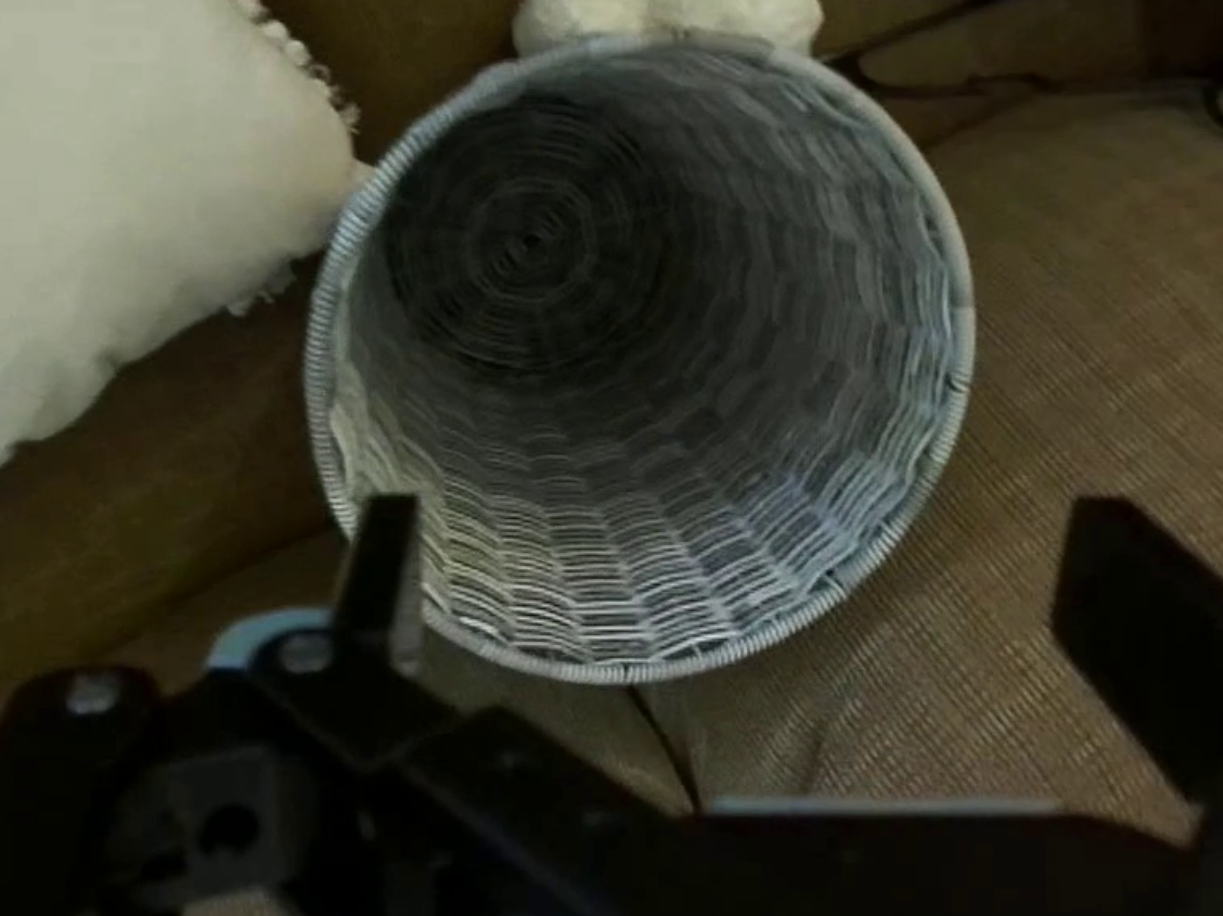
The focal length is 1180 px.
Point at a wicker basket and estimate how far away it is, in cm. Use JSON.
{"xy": [641, 363], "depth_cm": 73.2}
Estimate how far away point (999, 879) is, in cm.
8.8
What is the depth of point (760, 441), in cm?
63.1
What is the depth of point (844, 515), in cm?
57.5
